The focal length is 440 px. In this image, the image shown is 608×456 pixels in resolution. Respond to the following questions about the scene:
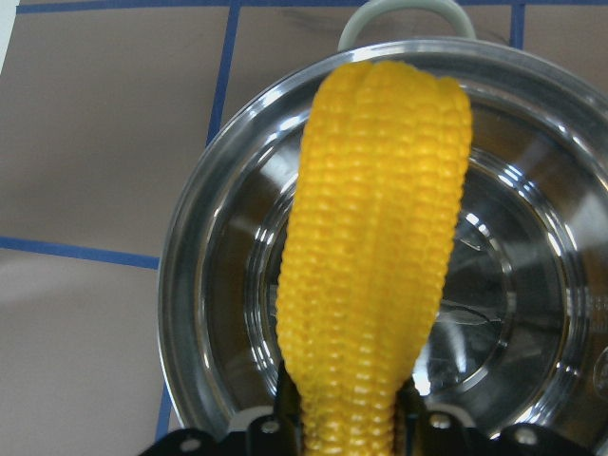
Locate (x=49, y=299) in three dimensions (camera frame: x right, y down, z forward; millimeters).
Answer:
(-220, 62, 373)

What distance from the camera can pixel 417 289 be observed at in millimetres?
120

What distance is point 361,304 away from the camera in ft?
0.386

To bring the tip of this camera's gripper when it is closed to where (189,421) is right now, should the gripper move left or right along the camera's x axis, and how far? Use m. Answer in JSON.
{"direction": "left", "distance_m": 0.067}

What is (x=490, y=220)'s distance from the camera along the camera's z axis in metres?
0.273

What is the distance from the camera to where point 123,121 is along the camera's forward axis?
1.281 ft

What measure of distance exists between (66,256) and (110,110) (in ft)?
0.441

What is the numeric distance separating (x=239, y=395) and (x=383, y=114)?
17.8cm

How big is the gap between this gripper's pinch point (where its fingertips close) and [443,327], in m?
0.144

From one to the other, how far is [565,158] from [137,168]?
1.049 ft

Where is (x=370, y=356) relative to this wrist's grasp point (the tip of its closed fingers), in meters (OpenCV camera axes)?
(0.005, -0.024, -0.042)

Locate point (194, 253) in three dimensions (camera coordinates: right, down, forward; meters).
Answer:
(-0.059, 0.014, 0.228)

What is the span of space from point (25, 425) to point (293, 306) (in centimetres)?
35.5

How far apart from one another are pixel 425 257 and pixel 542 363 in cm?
18.1

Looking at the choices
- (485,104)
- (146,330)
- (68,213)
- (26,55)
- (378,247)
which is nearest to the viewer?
(378,247)

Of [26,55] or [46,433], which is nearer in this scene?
[46,433]

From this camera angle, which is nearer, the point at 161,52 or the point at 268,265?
the point at 268,265

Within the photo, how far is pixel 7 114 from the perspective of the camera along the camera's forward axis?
417 mm

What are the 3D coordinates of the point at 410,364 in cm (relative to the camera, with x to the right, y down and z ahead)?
(2.9, 3.8, 12.3)

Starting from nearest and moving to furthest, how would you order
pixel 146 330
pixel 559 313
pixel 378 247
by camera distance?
pixel 378 247
pixel 559 313
pixel 146 330

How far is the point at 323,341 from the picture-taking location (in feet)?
0.393

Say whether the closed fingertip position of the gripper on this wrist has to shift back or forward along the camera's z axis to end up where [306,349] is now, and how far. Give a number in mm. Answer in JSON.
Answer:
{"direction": "back", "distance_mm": 39}

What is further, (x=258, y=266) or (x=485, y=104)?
(x=258, y=266)

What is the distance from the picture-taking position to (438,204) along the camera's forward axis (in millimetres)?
120

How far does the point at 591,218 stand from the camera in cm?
22.1

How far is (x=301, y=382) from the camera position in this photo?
0.123 metres
